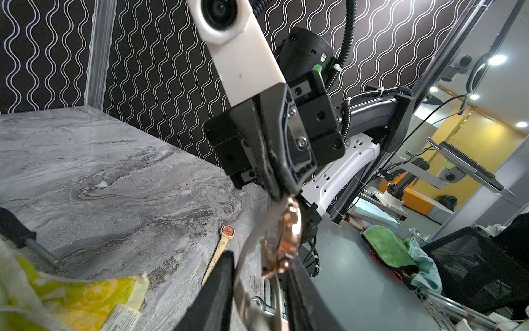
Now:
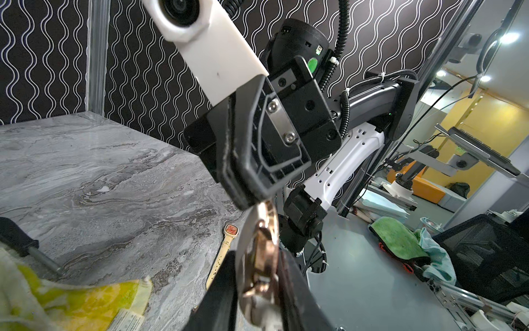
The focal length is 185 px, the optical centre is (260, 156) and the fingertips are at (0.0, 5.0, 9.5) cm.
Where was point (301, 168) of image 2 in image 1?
[310, 171]
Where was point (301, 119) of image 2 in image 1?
[312, 127]
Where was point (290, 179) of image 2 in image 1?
[303, 180]
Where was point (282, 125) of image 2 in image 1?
[296, 130]
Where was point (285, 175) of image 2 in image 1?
[301, 176]
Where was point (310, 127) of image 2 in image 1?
[319, 135]
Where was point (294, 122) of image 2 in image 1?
[306, 129]
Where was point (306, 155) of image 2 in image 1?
[314, 160]
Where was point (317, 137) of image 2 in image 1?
[325, 145]
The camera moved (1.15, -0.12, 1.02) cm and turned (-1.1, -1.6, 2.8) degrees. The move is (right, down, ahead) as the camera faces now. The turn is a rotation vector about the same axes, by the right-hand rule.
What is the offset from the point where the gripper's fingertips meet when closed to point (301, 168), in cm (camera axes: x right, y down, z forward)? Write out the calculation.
Match in image 1: (310, 171)
Lens distortion: small
With the camera's turn undone = (310, 171) rotated by (1.1, 1.6, -2.8) degrees = (316, 165)
Disparity in x = 316 − 301 = 15 px
Pixels from centre = 316 − 260 = 56 px
Depth = (focal length × move right − pixels from centre × move ahead) / disparity = (185 × 1.15 − 56 × 1.02) / 15 = (212.75 − 57.12) / 15 = 155.63 / 15 = 10.4 cm
Right of the camera = (x − centre x) × depth / focal length = (301 − 260) × 10.4 / 185 = 2.3 cm
Down from the camera = (y − centre y) × depth / focal length = (168 − 156) × 10.4 / 185 = 0.7 cm
Offset = (right, down, depth) − fingertips = (2.3, 0.7, 10.4) − (0.0, 5.0, 9.5) = (2.3, -4.3, 0.9) cm
Between the fingers? no
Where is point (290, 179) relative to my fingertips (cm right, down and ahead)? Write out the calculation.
Match in image 1: (303, 180)
Lens distortion: small
With the camera's turn undone = (303, 180) rotated by (1.1, 1.6, -2.8) degrees = (309, 174)
Disparity in x = 309 − 290 = 19 px
Pixels from centre = 309 − 260 = 49 px
Depth = (focal length × move right − pixels from centre × move ahead) / disparity = (185 × 1.15 − 49 × 1.02) / 19 = (212.75 − 49.98) / 19 = 162.77 / 19 = 8.6 cm
Right of the camera = (x − centre x) × depth / focal length = (290 − 260) × 8.6 / 185 = 1.4 cm
Down from the camera = (y − centre y) × depth / focal length = (179 − 156) × 8.6 / 185 = 1.1 cm
Offset = (right, down, depth) − fingertips = (1.4, 1.1, 8.6) − (0.0, 5.0, 9.5) = (1.4, -3.9, -0.9) cm
Between the fingers? no
